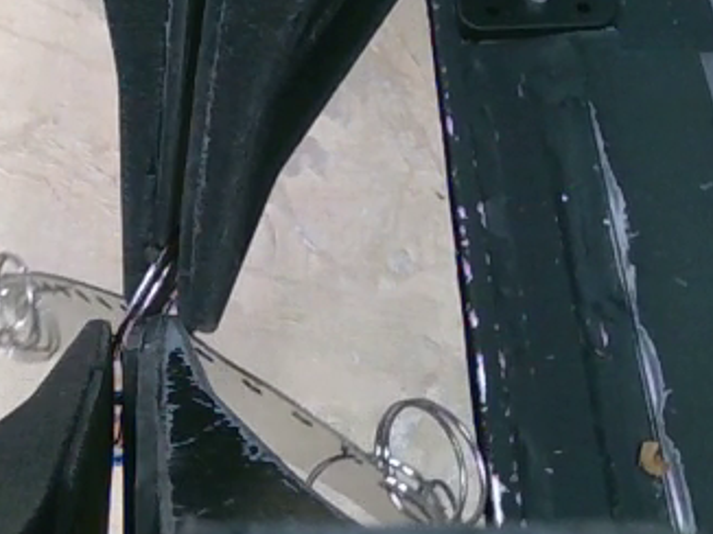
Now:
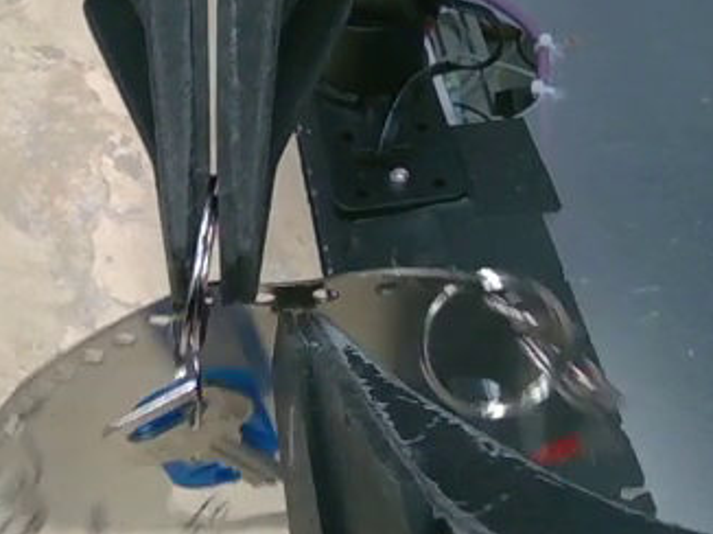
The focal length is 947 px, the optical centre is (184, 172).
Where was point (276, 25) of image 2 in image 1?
moved
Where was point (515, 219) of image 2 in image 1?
[667, 56]
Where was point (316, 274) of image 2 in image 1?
[430, 99]
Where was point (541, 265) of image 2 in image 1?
[691, 111]
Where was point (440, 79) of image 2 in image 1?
out of view
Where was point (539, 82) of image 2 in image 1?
out of view
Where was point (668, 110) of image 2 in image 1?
out of view
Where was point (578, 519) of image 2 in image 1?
on the gripper
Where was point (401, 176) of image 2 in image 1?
out of view
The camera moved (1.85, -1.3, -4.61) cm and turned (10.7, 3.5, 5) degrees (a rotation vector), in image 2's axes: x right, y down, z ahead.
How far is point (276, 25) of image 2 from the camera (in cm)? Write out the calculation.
Match in image 1: it moved, so can't triangulate
Estimated depth ≈ 13.4 cm
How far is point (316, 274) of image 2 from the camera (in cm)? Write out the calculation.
Match in image 1: (430, 99)
Lens distortion: small
With the camera's turn undone = (430, 99) rotated by (-10.7, -3.5, -5) degrees = (370, 258)
Shift in x = 370 - 316 = 54 px
Pixels from centre = 370 - 184 = 186 px
Depth = (focal length × move right - pixels from centre × move ahead) / shift = (947 × 1.85 - 186 × (-4.61)) / 54 = (1751.95 - (-857.46)) / 54 = 2609.41 / 54 = 48.3 cm
